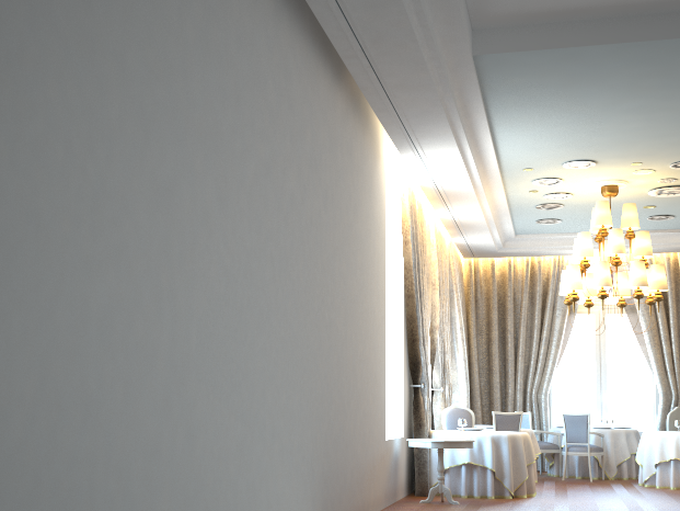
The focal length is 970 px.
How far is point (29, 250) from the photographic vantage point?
3629 mm

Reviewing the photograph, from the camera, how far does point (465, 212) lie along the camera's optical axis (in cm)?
1468

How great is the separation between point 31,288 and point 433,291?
1176cm

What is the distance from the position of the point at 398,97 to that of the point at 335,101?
650 mm

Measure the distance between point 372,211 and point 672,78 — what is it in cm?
329

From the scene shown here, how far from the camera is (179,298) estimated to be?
510 cm

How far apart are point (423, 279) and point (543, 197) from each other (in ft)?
8.92

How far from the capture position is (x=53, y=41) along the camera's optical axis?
3876 millimetres

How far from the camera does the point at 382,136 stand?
454 inches

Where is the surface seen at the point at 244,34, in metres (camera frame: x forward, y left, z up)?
(6.38, 0.62, 1.44)

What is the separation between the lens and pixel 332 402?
857cm

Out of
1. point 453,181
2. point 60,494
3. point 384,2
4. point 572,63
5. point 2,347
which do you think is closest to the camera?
point 2,347

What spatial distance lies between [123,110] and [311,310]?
3.69 metres

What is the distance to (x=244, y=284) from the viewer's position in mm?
6213

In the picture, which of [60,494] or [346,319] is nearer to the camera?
[60,494]

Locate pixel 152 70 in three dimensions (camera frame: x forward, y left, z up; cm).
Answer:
(486, 94, 92)

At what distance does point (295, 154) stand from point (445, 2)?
1.66 metres

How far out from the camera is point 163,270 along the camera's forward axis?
491 cm

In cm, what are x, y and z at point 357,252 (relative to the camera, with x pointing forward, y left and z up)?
(987, -17, 3)

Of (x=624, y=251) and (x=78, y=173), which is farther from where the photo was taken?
(x=624, y=251)

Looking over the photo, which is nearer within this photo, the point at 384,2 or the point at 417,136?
the point at 384,2

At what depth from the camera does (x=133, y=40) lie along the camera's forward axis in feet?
15.2

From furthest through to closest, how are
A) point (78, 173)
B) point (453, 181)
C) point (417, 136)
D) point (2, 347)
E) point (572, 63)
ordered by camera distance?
point (453, 181) > point (417, 136) > point (572, 63) > point (78, 173) > point (2, 347)
